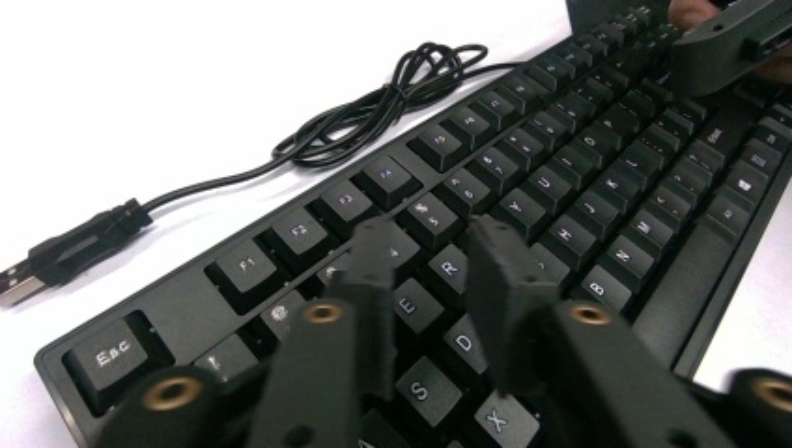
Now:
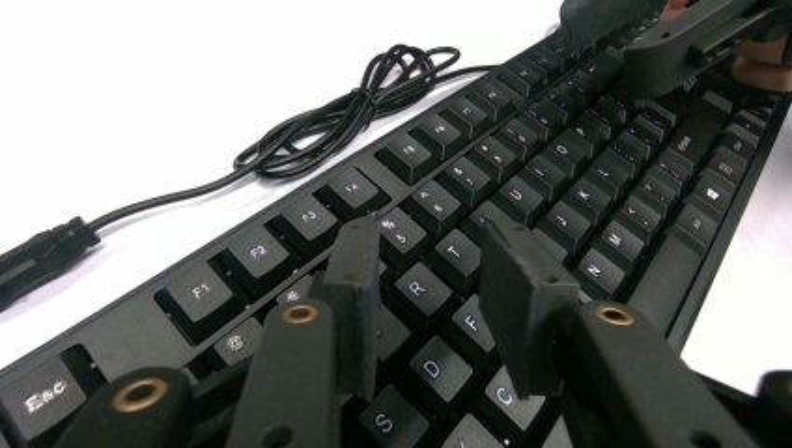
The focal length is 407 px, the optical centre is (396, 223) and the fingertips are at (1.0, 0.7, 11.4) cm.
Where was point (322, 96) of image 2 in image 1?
[354, 92]
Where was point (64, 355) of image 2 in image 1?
[126, 319]
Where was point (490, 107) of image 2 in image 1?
[518, 100]
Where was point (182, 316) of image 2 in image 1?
[230, 287]
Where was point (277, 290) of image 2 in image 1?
[316, 267]
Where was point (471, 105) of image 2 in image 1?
[499, 98]
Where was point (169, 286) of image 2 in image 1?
[218, 260]
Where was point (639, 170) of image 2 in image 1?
[668, 162]
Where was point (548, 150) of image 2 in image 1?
[575, 141]
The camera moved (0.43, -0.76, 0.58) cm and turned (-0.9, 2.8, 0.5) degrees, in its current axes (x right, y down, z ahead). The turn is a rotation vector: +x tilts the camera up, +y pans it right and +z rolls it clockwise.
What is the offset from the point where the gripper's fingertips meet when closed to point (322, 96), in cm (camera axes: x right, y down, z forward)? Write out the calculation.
In image 1: (354, 92)
Lens distortion: small, but the point shifts too little to triangulate reliably
Depth by eye ≈ 19.7 cm
Right of the camera = (x - centre x) * depth / focal length = (322 - 396) * 19.7 / 407 = -3.6 cm
Down from the camera = (y - centre y) * depth / focal length = (96 - 223) * 19.7 / 407 = -6.1 cm
Offset = (right, down, depth) - fingertips = (-3.6, -6.1, 19.7) - (1.0, 0.7, 11.4) = (-4.6, -6.8, 8.3) cm
Is that point where the fingertips would close? no
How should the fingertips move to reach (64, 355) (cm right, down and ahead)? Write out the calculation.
In image 1: (126, 319)
Lens distortion: small
Corrected for the turn = (126, 319) rotated by (0.9, -2.8, -0.5) degrees = (98, 318)
Disparity in y = 318 - 355 = -37 px
Pixels from centre = 318 - 223 = 95 px
Depth = (focal length * move down - pixels from centre * move ahead) / disparity = (407 * (-0.76) - 95 * 0.58) / (-37) = (-309.32 - 55.1) / (-37) = -364.42 / (-37) = 9.8 cm
Right of the camera = (x - centre x) * depth / focal length = (64 - 396) * 9.8 / 407 = -8.0 cm
Down from the camera = (y - centre y) * depth / focal length = (355 - 223) * 9.8 / 407 = 3.2 cm
Offset = (right, down, depth) - fingertips = (-8.0, 3.2, 9.8) - (1.0, 0.7, 11.4) = (-9.0, 2.5, -1.6) cm
Is that point where the fingertips would close? no
